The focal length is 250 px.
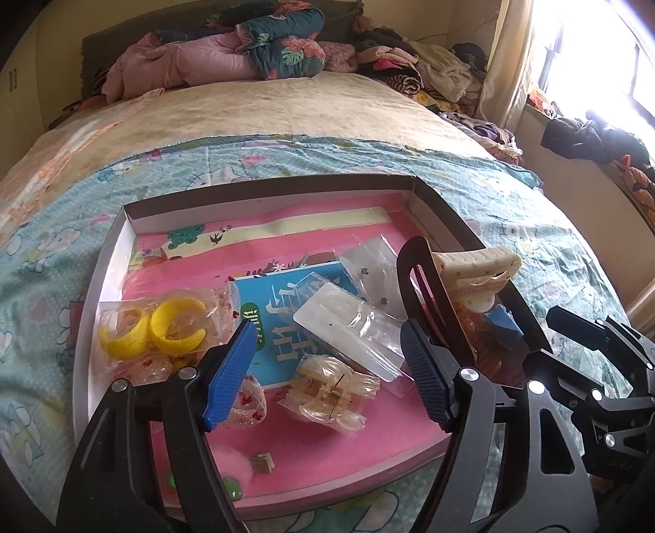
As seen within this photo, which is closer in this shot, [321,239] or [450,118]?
[321,239]

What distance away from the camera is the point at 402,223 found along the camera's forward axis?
0.250 m

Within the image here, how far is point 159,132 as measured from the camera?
365 mm

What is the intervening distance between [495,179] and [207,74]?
3.496 feet

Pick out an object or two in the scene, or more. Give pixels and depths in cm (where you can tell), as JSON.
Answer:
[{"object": "bag", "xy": [164, 323], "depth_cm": 11.1}, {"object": "shallow box", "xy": [105, 263]}, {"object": "clear packet", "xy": [347, 328]}]

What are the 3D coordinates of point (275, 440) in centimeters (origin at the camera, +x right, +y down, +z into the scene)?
(-2.8, 9.7, 11.0)

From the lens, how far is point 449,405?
62 millimetres

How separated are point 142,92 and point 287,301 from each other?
123.9 centimetres

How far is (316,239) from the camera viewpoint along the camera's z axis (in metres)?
0.217

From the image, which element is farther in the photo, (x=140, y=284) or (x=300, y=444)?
(x=140, y=284)

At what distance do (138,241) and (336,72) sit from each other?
4.841ft

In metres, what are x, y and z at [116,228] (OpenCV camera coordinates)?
(-0.175, -0.027, 0.154)

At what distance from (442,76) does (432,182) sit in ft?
4.805

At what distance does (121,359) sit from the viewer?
0.093 m

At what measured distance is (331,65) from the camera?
1.145 m

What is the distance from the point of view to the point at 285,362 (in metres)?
0.141

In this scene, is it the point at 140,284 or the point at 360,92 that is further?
the point at 360,92

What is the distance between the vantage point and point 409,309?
16.0cm
